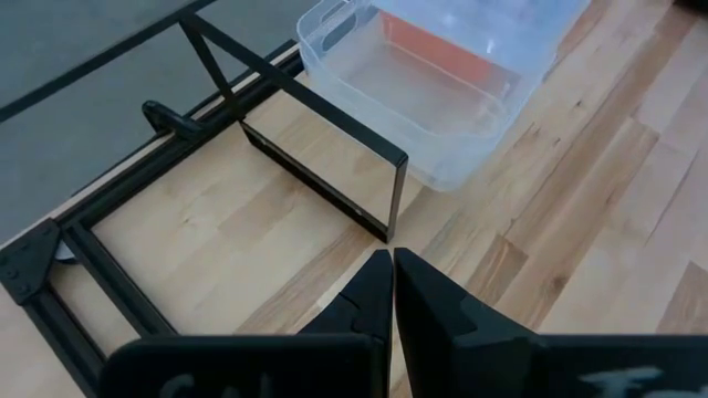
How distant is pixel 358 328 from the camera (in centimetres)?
6.1

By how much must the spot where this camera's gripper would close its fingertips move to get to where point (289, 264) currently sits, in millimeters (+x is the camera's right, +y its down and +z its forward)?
(-79, 43, 253)

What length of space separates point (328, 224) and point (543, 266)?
23.0 cm

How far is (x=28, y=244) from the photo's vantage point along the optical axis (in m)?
0.339

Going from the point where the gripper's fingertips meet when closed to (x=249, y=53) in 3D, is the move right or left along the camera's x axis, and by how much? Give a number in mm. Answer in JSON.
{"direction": "left", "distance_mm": 84}

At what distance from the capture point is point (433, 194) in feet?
1.330

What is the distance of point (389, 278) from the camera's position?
8.3cm

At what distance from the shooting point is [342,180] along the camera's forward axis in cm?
40.5

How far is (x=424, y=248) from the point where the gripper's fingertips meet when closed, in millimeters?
275

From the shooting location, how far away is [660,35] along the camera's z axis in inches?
21.42

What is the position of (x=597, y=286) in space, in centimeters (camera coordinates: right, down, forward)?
(24.7, 8.6, 36.5)

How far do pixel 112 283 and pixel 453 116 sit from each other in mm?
392

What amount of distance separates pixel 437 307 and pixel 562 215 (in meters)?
0.395

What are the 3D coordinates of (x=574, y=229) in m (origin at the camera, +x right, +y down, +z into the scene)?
(0.240, 0.029, 0.392)

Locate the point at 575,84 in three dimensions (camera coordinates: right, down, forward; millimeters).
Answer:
(302, -165, 491)

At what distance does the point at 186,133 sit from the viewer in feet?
1.315

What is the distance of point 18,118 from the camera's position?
146.8 centimetres

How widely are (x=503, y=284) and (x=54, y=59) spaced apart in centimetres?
212.3

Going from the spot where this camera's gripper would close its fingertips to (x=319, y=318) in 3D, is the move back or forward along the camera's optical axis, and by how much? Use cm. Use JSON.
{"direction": "back", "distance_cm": 4.5}

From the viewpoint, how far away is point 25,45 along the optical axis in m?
1.652

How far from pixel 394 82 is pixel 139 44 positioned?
1762mm

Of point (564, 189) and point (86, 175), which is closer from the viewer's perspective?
point (564, 189)

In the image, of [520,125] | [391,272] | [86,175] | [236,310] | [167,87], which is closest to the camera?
[391,272]

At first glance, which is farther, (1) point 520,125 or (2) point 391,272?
(1) point 520,125

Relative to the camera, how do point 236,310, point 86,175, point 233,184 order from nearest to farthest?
point 236,310 < point 233,184 < point 86,175

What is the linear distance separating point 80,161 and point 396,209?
156.5 cm

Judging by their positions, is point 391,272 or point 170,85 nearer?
point 391,272
